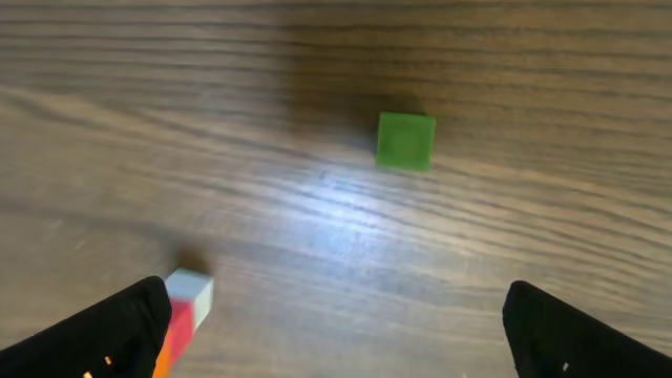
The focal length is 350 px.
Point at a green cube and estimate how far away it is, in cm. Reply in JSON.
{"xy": [405, 141], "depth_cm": 16.7}
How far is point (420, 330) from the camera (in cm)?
22.0
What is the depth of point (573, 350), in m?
0.071
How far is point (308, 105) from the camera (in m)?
0.193
